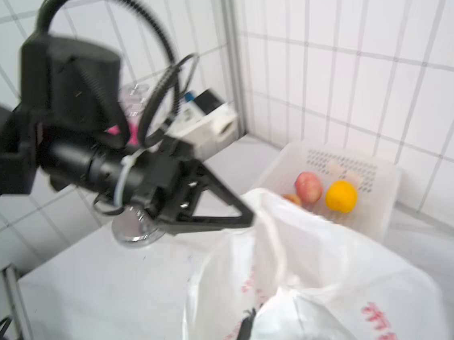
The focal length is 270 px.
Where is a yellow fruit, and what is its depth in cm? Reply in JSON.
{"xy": [340, 194], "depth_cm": 61.1}
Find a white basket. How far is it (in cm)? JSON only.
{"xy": [335, 164], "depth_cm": 66.1}
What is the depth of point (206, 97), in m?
0.309
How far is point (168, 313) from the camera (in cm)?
50.4
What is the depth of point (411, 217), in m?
0.629
